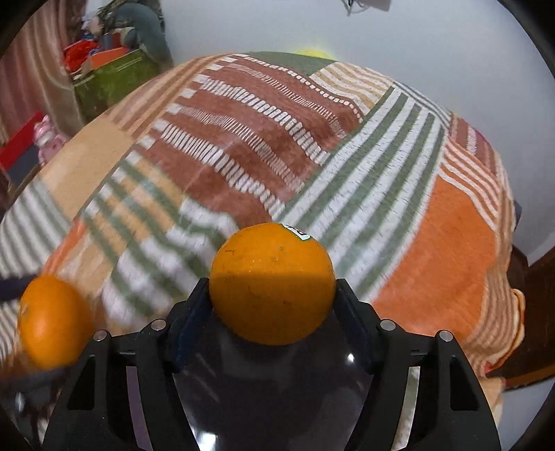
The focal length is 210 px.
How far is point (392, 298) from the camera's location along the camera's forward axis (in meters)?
0.132

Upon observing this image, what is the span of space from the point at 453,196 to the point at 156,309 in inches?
10.91

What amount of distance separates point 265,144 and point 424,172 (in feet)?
0.527

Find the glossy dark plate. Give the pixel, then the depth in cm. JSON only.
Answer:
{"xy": [271, 389], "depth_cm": 10.8}

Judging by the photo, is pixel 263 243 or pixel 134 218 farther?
pixel 134 218

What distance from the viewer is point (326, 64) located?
0.216m

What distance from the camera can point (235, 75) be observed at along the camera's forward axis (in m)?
0.188

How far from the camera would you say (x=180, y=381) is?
0.106 m

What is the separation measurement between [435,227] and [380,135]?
0.366ft

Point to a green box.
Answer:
(111, 83)

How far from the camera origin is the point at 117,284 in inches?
4.14

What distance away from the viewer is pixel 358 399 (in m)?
0.098

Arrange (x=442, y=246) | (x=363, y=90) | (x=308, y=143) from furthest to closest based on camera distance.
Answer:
(x=363, y=90), (x=308, y=143), (x=442, y=246)

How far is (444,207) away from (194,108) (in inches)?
10.51

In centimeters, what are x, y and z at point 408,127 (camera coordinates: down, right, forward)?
(-12.2, 16.3, 19.5)

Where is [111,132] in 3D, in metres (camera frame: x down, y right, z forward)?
(-0.119, -0.194, 0.187)

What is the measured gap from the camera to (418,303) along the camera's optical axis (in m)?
0.123

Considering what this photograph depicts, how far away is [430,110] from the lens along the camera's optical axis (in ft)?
0.689

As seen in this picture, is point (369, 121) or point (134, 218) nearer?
point (134, 218)
